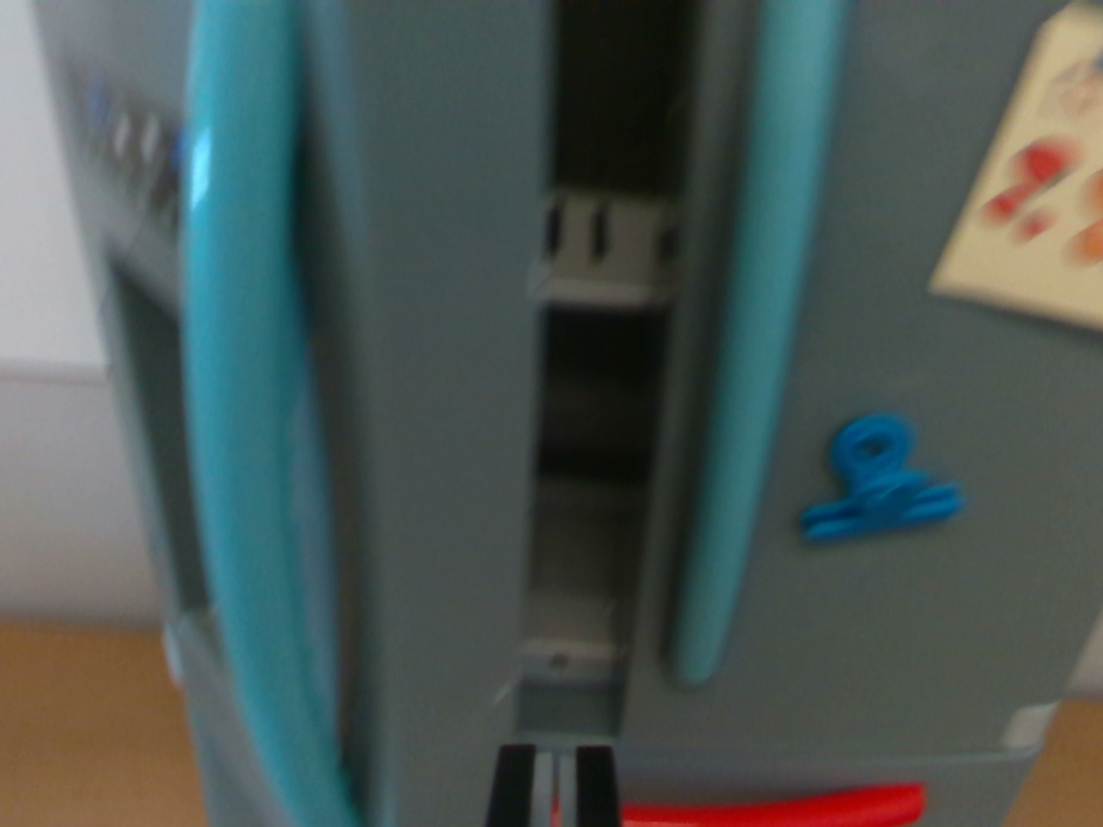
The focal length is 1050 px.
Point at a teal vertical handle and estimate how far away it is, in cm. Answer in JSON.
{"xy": [802, 33], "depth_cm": 26.4}
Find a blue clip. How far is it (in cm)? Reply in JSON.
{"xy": [890, 495], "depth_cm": 34.2}
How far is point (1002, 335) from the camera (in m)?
0.317
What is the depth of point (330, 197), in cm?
19.6
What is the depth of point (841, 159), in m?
0.291
